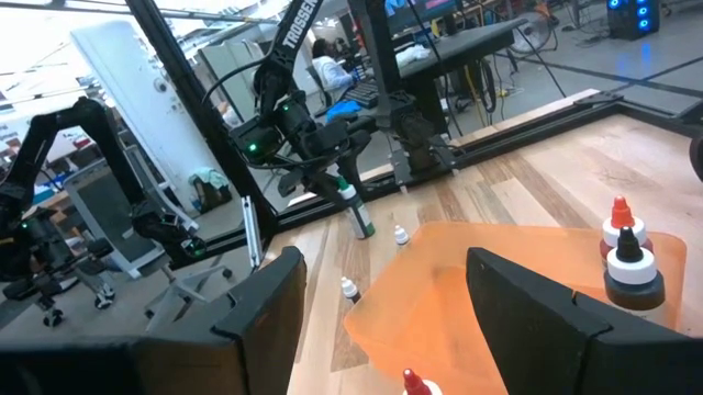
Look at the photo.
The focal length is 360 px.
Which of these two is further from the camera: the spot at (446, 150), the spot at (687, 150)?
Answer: It's the spot at (446, 150).
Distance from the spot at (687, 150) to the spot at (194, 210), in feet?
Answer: Straight line: 14.1 feet.
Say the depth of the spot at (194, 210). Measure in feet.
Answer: It's roughly 13.5 feet from the lens.
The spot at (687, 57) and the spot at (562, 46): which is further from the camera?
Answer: The spot at (562, 46) is deeper.
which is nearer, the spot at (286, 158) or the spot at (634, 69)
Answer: The spot at (286, 158) is nearer.
